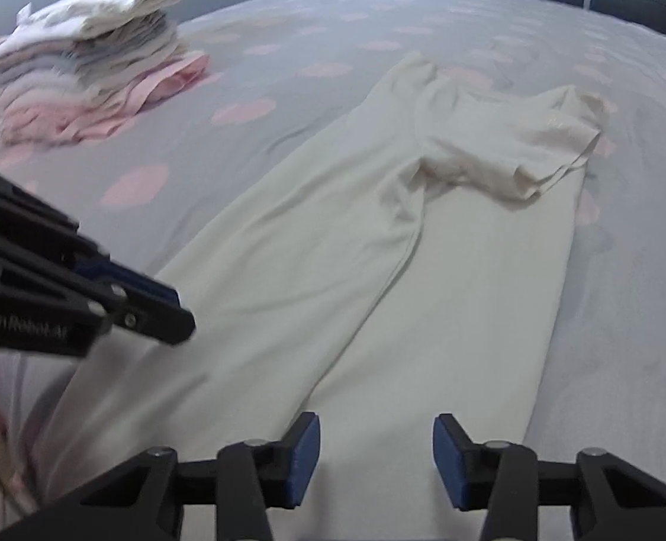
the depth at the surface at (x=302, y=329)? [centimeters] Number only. 23.7
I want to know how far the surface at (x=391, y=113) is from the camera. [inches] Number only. 15.5
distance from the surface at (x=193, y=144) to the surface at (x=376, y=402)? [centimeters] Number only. 32.8
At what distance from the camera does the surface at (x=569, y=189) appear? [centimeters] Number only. 30.7
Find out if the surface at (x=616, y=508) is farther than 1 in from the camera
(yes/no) Yes.
